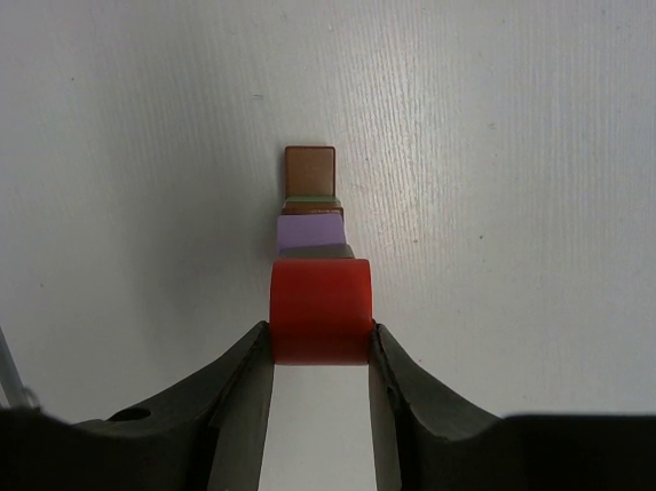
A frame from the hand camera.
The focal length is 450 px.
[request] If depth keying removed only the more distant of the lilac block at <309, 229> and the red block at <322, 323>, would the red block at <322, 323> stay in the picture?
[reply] Yes
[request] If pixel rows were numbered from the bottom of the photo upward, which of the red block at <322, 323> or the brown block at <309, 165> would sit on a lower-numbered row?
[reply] The red block
